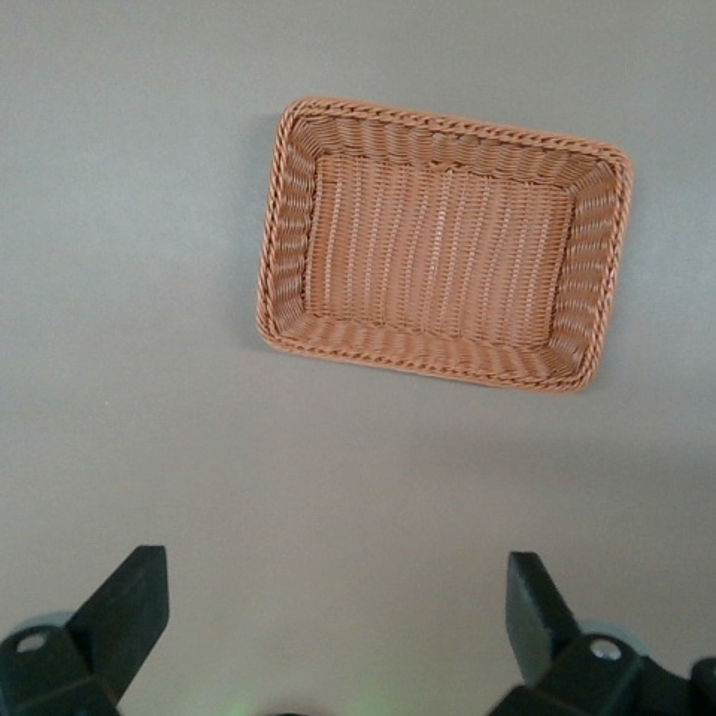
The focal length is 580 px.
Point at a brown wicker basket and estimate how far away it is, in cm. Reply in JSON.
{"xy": [448, 246], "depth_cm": 61.6}
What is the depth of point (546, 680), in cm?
9.5
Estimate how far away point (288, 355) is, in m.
0.638
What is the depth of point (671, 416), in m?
0.644
